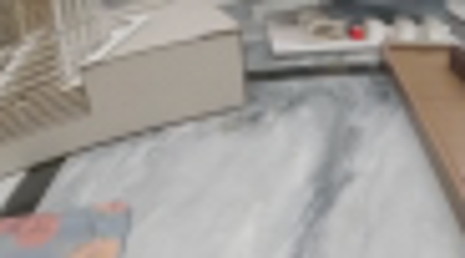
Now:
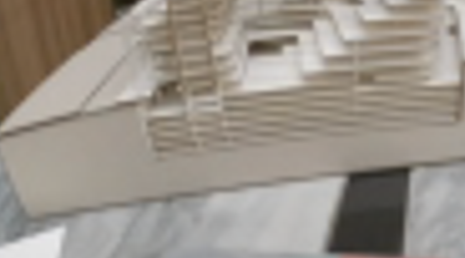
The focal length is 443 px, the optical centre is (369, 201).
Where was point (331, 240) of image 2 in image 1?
[0, 212]
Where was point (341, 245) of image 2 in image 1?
[4, 213]
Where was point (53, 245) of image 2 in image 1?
out of view
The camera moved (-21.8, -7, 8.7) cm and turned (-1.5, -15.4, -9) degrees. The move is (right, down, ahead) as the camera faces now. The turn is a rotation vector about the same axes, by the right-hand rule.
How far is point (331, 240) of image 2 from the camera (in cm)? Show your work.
Same point in image 1: (0, 212)
Lens distortion: too large to triangulate
Depth by eye ≈ 28.5 cm
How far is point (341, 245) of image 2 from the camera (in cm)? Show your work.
Same point in image 1: (4, 213)
Lens distortion: too large to triangulate
Depth by eye ≈ 28.1 cm
